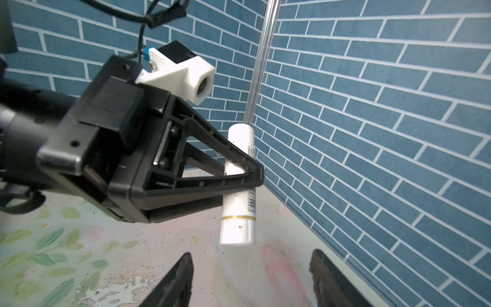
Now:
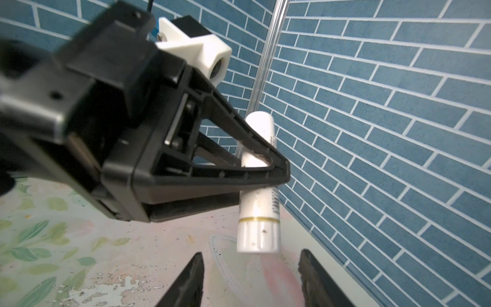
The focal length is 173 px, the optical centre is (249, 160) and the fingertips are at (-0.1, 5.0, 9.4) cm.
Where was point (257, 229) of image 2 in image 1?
[235, 225]
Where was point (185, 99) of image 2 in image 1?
[169, 125]
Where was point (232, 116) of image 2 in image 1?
[210, 133]
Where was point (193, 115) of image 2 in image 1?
[177, 136]
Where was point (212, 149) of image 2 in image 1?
[200, 158]
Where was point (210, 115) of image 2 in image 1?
[193, 133]
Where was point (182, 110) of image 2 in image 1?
[167, 135]
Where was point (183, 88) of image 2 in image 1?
[168, 117]
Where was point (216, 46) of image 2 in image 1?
[200, 68]
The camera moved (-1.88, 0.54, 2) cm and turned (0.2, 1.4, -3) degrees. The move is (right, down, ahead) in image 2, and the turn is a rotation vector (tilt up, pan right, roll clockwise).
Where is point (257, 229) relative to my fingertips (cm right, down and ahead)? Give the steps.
Match in image 1: (235, 225)
Lens distortion: small
Without the rotation = (235, 225) rotated by (-0.2, -1.4, 3) degrees = (227, 225)
Shift in x = 227 - 257 = -30 px
Pixels from centre = 227 - 249 = -22 px
Depth = (focal length × move right - pixels from centre × move ahead) / shift = (173 × (-1.88) - (-22) × 2) / (-30) = (-325.24 - (-44)) / (-30) = -281.24 / (-30) = 9.4 cm
Right of the camera ≈ 0.4 cm
Down from the camera ≈ 3.5 cm
From the fingertips = (right, down, depth) - fingertips = (0.4, 3.5, 9.4) - (-0.1, 5.0, 9.4) = (0.5, -1.5, 0.0) cm
If I closed now, would that point be between the fingertips? maybe
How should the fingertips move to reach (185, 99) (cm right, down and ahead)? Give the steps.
Match in image 1: (169, 125)
Lens distortion: small
Without the rotation = (169, 125) rotated by (-0.2, -1.4, 3) degrees = (166, 121)
Shift in y = 121 - 99 = 22 px
Pixels from centre = 121 - 160 = -39 px
Depth = (focal length × move down - pixels from centre × move ahead) / shift = (173 × 0.54 - (-39) × 2) / 22 = (93.42 - (-78)) / 22 = 171.42 / 22 = 7.8 cm
Right of the camera = (x - centre x) × depth / focal length = (185 - 249) × 7.8 / 173 = -2.9 cm
Down from the camera = (y - centre y) × depth / focal length = (99 - 160) × 7.8 / 173 = -2.8 cm
From the fingertips = (right, down, depth) - fingertips = (-2.9, -2.8, 7.8) - (-0.1, 5.0, 9.4) = (-2.8, -7.8, -1.6) cm
If I closed now, would that point be between the fingertips? no
